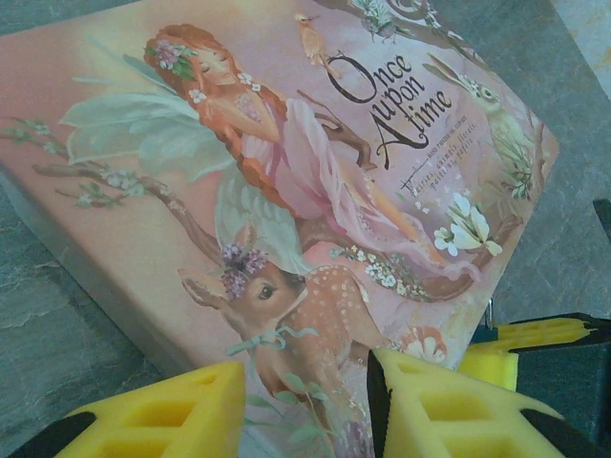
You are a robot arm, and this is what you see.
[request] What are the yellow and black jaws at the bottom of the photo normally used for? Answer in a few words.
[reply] gripping and picking up objects
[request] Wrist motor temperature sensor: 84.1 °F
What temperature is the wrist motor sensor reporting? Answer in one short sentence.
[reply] The wrist motor sensor is reporting 84.1 °F.
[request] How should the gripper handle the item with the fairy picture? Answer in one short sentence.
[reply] Grip it gently by its edges so the printed surface isn't scratched or dented.
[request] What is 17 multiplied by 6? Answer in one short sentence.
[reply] 17 multiplied by 6 is 102.
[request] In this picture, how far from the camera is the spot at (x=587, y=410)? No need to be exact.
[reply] 15 cm.
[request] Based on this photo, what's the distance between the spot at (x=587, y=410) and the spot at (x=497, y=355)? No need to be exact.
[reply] 4 cm.
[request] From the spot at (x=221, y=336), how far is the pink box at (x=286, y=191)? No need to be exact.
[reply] 6 cm.
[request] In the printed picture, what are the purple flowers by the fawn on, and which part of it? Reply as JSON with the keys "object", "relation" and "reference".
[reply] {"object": "purple flowers", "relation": "on", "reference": "fawn's head"}
